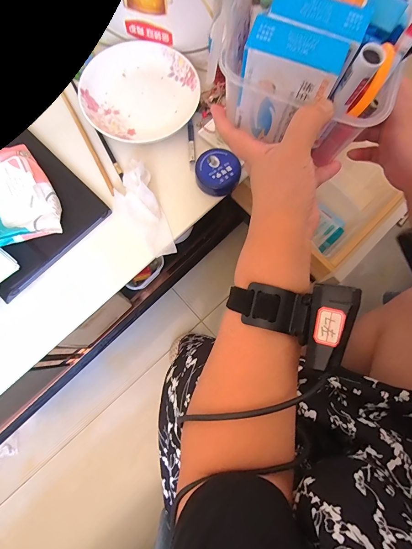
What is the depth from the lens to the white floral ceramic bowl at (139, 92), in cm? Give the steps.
Opposite edges: (77, 91), (200, 91)
True size across the view ≈ 19.4 cm
Size in the image = 200 - 77 = 123 px
Focal length ≈ 300 px
Distance from the camera = focal length · true size / size in the image = 300 · 19.4 / 123 = 47.3 cm
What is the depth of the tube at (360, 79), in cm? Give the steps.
Opposite edges: (382, 45), (334, 117)
True size across the view ≈ 6.2 cm
Size in the image = √((382 - 334)² + (117 - 45)²) = 87 px
Distance from the camera = focal length · true size / size in the image = 300 · 6.2 / 87 = 21.4 cm
